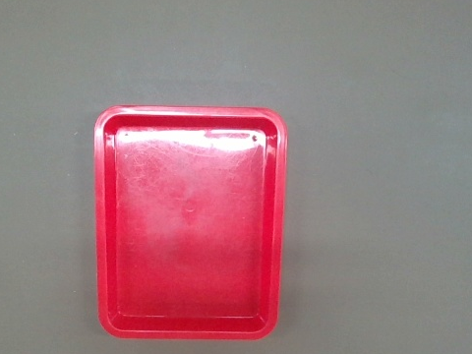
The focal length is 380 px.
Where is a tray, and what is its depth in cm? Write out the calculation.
Position in the image: (191, 176)
Edges: (188, 337), (191, 107)
Size in the image = sqrt((191 - 188)^2 + (337 - 107)^2) = 230 px
Real size: about 32.8 cm
Depth = focal length * real size / size in the image = 380 * 32.8 / 230 = 54.2 cm
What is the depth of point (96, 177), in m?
0.524
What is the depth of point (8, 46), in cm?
52.5
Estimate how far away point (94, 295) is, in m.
0.581
